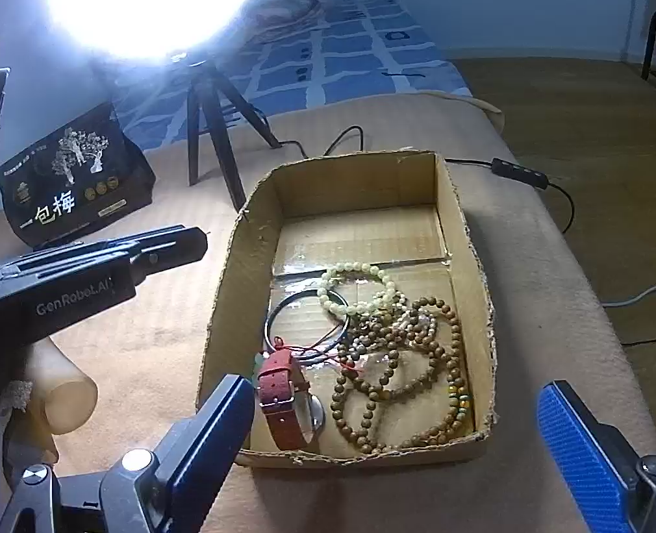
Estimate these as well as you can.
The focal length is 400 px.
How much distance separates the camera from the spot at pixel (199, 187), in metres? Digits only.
0.513
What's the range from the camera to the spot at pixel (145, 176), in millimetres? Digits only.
512
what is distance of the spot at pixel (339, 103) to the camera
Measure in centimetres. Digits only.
58.7
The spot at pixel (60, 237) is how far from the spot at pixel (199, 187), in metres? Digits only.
0.237
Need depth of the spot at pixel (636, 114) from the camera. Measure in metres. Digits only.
1.042
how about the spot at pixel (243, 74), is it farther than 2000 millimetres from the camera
No
